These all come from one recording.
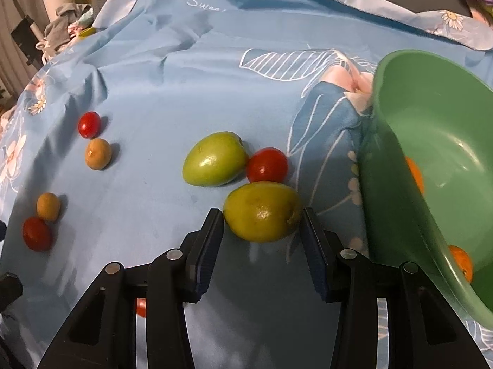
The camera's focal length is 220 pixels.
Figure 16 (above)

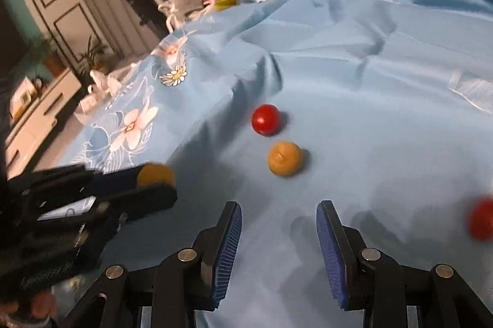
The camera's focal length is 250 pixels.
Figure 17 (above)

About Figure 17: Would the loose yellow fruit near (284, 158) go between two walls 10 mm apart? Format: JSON {"value": false}
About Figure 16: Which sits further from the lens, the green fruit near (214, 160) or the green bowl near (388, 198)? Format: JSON {"value": "green fruit"}
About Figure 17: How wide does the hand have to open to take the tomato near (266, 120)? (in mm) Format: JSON {"value_mm": 28}
